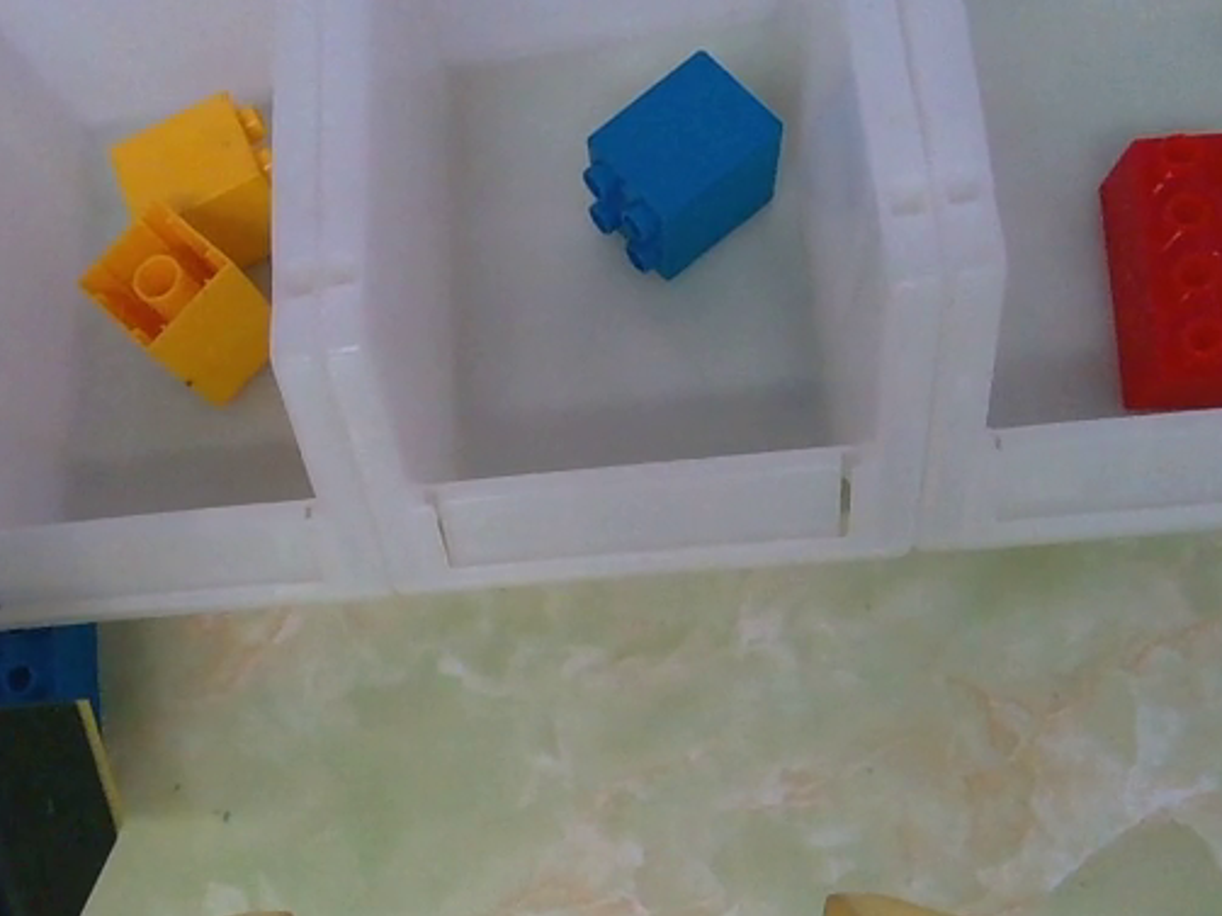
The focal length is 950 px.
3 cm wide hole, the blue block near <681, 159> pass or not No.
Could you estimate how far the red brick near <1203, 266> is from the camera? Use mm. 218 mm.
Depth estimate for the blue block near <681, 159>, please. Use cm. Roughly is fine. 24 cm.
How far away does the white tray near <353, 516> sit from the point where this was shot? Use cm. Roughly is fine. 21 cm.
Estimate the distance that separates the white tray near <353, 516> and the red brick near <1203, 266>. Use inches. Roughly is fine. 8 in.
